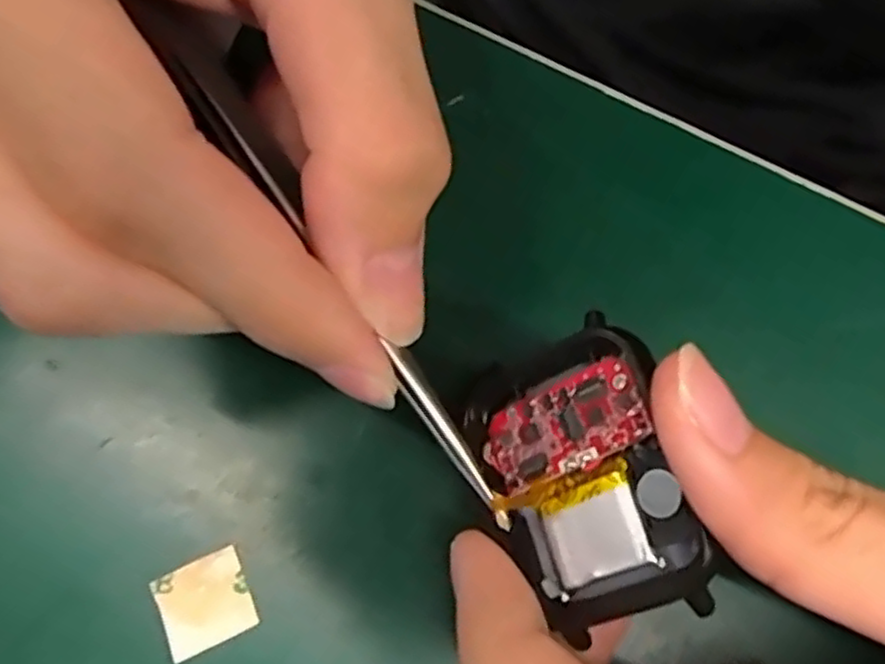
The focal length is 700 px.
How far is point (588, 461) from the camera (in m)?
0.114
